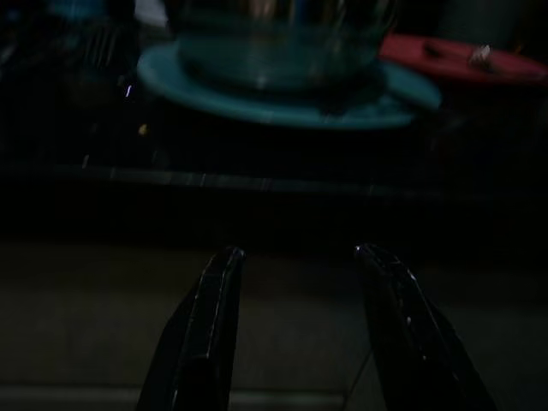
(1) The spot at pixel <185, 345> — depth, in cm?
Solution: It's 7 cm away.
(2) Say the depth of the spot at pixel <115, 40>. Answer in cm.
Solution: Its depth is about 33 cm.
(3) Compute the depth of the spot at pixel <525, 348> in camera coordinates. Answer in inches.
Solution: 11 in from the camera.
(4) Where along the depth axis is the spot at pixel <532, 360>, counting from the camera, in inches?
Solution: The depth is 12 in.
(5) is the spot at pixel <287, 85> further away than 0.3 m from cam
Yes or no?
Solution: No
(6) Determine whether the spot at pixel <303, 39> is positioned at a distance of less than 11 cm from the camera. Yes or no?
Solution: No
